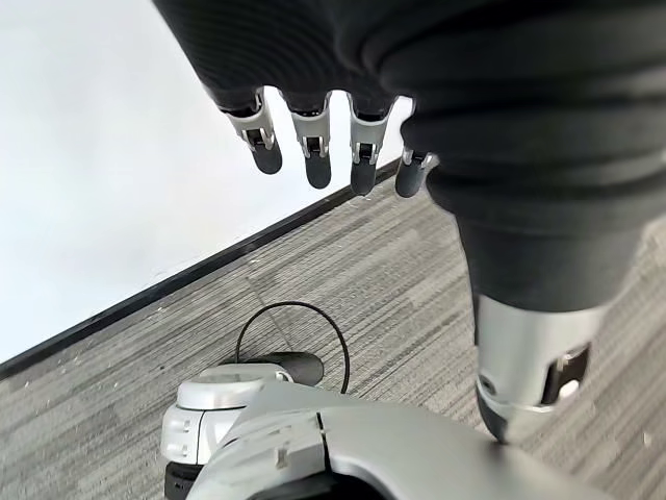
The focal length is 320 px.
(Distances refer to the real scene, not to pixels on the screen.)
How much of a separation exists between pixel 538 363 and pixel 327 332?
1.832 feet

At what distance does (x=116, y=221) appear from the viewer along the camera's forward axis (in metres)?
0.405

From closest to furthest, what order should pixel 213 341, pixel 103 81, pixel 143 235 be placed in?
pixel 103 81 < pixel 143 235 < pixel 213 341

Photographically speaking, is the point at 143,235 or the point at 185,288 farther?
the point at 185,288

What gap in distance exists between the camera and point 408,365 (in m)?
0.640

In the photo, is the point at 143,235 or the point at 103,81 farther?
the point at 143,235

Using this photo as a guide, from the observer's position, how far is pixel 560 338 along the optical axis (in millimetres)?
61

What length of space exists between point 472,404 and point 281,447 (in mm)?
650

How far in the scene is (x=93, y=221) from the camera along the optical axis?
1.270 ft

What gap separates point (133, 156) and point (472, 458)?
15.57 inches

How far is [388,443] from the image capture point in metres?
0.109

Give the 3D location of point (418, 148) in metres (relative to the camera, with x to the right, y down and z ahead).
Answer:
(0.015, -0.023, 0.062)

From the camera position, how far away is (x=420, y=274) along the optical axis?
690mm

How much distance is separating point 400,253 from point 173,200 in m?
0.436

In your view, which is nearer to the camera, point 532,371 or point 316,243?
point 532,371

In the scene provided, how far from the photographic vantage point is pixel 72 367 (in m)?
0.508

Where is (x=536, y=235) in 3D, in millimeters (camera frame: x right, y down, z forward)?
(31, -5, 53)

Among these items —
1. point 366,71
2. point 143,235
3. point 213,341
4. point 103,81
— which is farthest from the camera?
point 213,341

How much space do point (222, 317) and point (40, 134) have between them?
14.23 inches

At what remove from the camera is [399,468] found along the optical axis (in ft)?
0.319

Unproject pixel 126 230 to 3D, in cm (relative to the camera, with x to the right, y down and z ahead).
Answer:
(-27.9, -4.8, 42.7)

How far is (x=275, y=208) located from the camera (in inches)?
22.91

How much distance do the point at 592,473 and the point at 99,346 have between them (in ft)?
3.258
